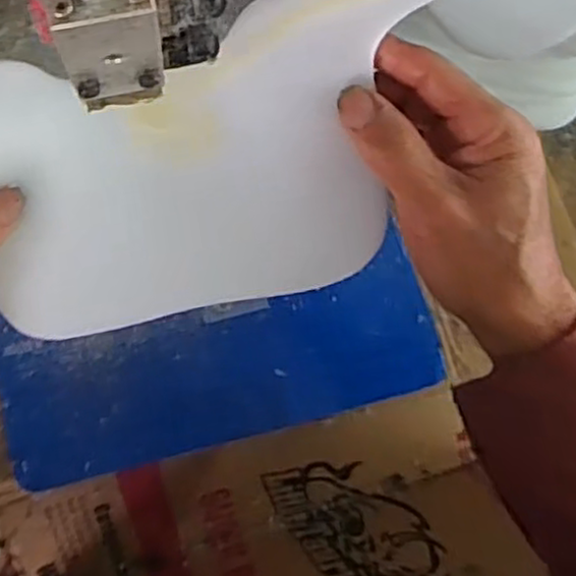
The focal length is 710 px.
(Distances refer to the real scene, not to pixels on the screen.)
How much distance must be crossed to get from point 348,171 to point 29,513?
33.6 cm

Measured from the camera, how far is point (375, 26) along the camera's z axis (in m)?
0.30

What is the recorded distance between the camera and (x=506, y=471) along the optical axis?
1.276ft

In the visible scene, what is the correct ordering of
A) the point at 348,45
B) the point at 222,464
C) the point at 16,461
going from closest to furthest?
the point at 348,45 < the point at 16,461 < the point at 222,464

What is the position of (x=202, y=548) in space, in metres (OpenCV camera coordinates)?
(-0.066, 0.181, 0.554)

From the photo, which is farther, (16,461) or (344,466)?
(344,466)

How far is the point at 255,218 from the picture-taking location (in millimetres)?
339

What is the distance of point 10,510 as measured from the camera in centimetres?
49.5

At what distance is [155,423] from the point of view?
0.51 metres

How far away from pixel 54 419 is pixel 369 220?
27.8cm

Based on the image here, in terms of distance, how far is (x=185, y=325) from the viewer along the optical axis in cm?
51.5

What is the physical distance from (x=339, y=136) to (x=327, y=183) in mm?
22

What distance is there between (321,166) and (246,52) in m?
0.06

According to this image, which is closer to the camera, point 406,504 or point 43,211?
point 43,211

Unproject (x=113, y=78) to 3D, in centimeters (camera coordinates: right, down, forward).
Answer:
(-6.5, -7.8, 25.3)

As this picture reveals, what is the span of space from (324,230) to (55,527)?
31.3 cm

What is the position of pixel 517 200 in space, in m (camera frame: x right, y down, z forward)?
(0.091, -0.038, 0.307)

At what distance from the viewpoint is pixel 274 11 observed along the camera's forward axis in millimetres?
305

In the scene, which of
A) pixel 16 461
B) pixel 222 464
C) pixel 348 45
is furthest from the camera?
pixel 222 464

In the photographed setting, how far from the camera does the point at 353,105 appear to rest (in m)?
0.31

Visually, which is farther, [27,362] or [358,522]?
[358,522]

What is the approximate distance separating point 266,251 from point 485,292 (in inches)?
3.74

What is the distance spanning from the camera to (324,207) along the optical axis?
1.099 ft
